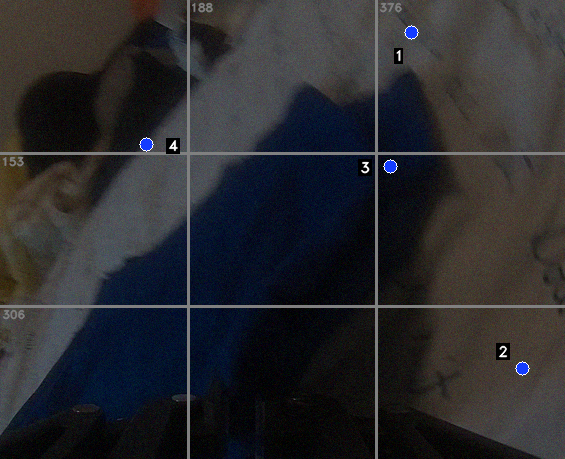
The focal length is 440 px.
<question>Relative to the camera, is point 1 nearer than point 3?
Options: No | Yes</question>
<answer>No</answer>
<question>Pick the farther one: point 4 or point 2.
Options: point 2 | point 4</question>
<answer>point 4</answer>
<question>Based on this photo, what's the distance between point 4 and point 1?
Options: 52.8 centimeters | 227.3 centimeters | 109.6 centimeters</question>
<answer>52.8 centimeters</answer>
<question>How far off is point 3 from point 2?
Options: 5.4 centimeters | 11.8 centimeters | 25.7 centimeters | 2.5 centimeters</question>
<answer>11.8 centimeters</answer>
